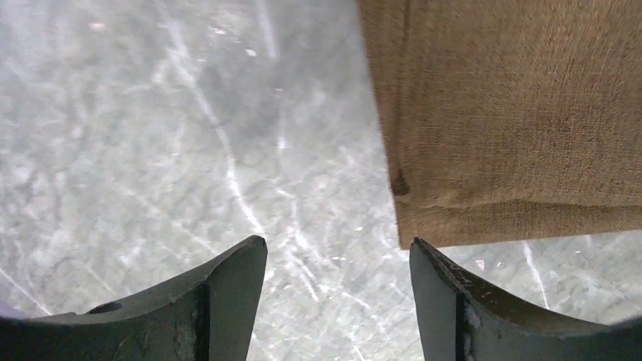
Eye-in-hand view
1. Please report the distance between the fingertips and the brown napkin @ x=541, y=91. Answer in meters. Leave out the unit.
0.109
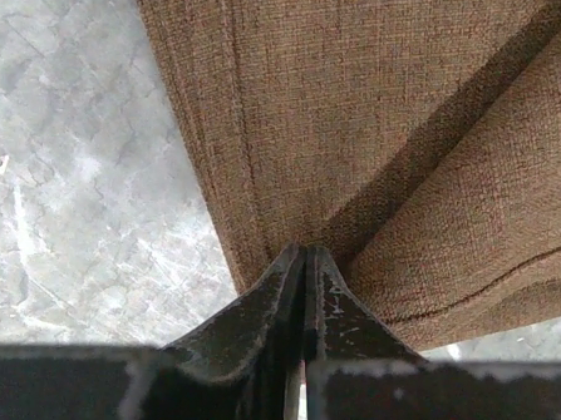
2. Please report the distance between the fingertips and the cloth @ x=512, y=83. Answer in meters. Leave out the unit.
0.071
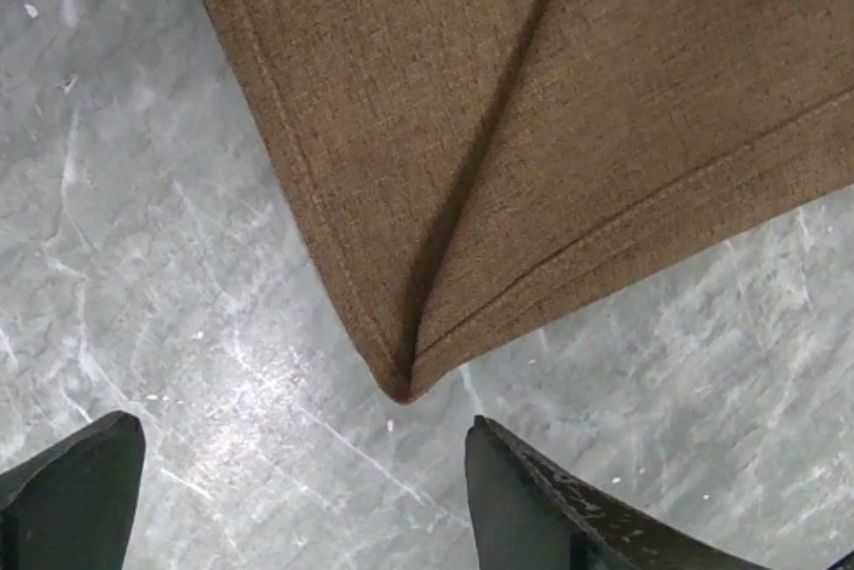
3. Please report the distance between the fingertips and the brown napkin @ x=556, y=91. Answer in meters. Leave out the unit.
0.141
